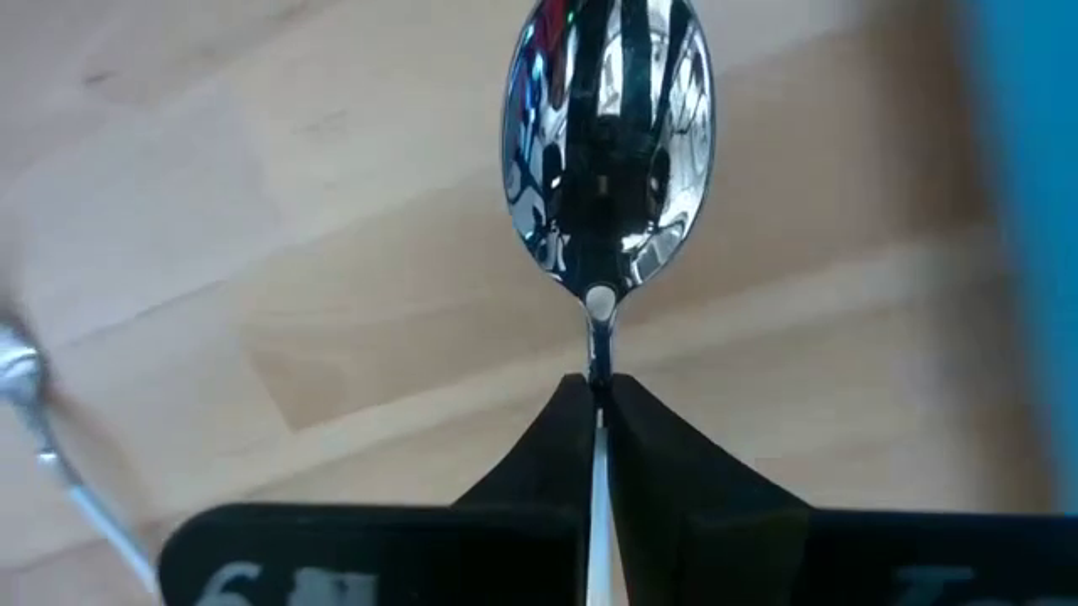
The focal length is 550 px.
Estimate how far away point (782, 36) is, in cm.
11.0
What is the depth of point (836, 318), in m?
0.125
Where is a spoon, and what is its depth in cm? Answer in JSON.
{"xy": [608, 115], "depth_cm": 9.1}
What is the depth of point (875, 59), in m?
0.109
